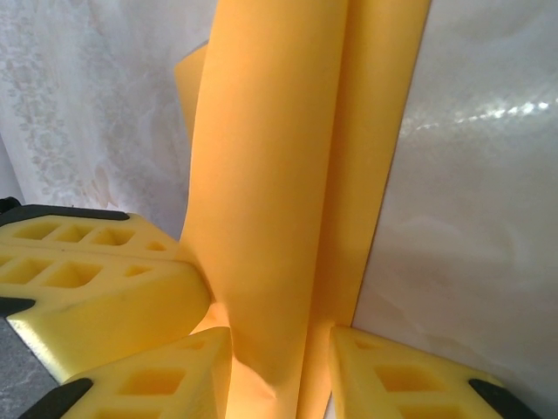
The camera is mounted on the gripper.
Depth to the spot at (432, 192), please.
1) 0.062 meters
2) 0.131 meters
1)
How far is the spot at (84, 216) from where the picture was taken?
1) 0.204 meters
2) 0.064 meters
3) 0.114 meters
3)
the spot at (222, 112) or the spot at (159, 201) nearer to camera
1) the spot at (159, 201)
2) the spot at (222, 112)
2)
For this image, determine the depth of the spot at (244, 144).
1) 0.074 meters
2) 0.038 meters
1)
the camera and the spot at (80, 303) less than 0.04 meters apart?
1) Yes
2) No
2)
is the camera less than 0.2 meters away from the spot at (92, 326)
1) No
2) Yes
2)
